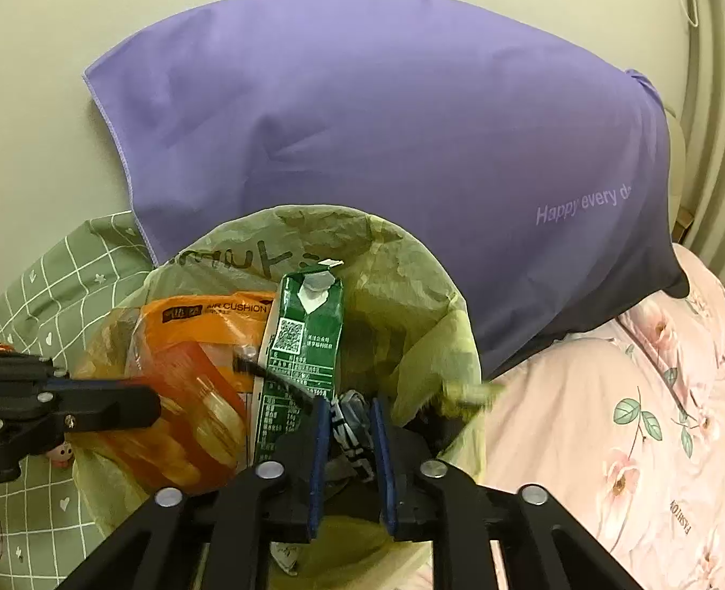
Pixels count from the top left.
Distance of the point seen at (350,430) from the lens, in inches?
4.4 inches.
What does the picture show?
A black gripper reaches into a yellow-green bag holding wrappers and a green carton, with a purple pillow and patterned bedding behind it.
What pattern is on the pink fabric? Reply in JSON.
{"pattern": "floral"}
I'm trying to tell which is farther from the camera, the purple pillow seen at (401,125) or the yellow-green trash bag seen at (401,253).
The purple pillow.
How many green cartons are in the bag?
Just one
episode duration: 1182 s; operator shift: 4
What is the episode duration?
1182 s
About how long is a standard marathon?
About 42.2 kilometres
